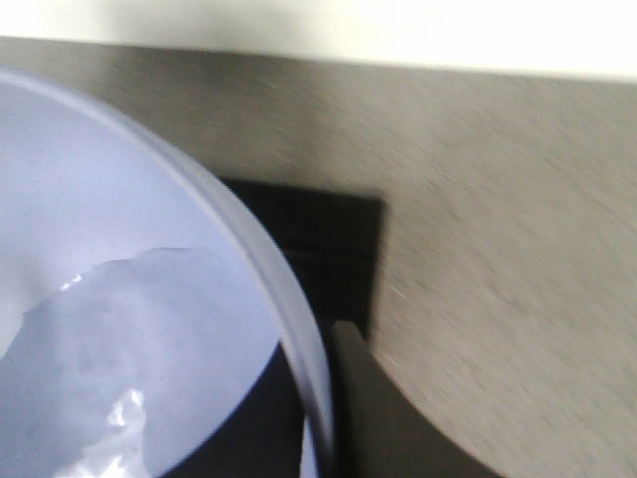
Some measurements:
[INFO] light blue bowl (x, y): <119, 299>
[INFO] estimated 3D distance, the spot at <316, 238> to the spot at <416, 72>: 15.0 centimeters
